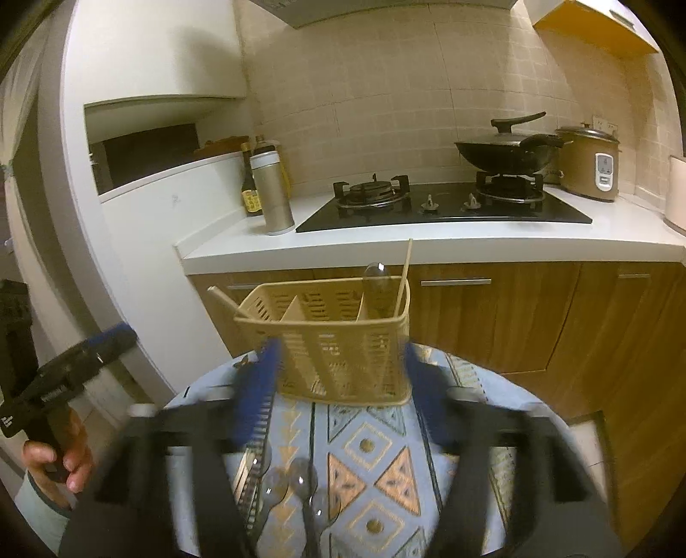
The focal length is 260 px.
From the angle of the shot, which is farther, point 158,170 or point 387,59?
point 158,170

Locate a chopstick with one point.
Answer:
[404,279]

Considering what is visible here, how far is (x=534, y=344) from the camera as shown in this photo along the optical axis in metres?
0.512

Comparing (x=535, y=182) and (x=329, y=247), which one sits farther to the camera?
(x=535, y=182)

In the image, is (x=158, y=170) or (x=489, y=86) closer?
(x=489, y=86)

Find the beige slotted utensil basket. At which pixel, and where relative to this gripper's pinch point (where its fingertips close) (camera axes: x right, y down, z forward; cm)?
(343, 344), offset (0.1, 2.5, 11.9)

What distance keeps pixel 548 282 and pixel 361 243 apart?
40.5 cm

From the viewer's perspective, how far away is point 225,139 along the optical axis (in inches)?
33.03

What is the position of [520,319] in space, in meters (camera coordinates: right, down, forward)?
(0.402, 0.088, 0.489)

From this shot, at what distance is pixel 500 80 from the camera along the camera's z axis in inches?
24.76

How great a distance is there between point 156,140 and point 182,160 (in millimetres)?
178

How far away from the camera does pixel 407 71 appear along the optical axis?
2.360 ft

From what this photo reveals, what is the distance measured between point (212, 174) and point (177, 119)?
0.420m

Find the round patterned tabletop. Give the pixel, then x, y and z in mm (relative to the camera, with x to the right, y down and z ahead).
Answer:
[368,447], at (31, 189, 255)

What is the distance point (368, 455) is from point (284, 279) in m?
0.424

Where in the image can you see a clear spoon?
[376, 279]

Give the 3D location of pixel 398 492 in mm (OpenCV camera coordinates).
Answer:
(58, 217, 199)

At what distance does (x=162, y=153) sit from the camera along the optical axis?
837 mm

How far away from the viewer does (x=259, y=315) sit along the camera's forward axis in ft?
1.040

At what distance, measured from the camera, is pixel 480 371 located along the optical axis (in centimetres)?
30.2

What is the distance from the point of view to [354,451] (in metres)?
0.254
